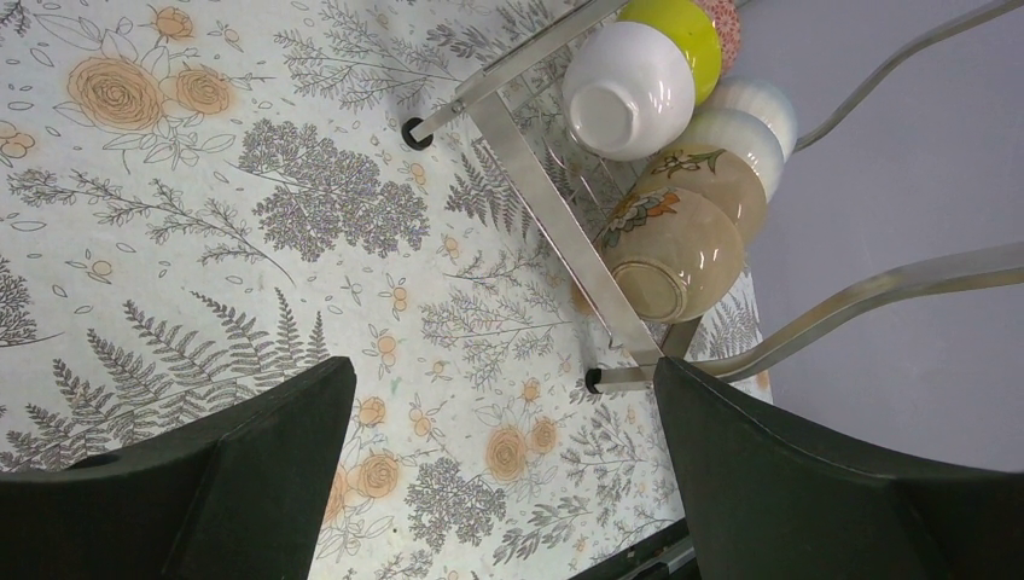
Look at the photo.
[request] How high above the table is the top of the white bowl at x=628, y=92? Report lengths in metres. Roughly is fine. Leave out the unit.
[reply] 0.14
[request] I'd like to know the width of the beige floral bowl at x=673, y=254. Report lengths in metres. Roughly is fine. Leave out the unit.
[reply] 0.10
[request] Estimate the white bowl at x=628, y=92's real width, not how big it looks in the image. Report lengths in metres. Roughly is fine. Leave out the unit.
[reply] 0.10
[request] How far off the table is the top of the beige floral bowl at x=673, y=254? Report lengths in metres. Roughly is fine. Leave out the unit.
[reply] 0.14
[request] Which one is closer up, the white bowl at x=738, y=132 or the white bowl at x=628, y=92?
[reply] white bowl at x=628, y=92
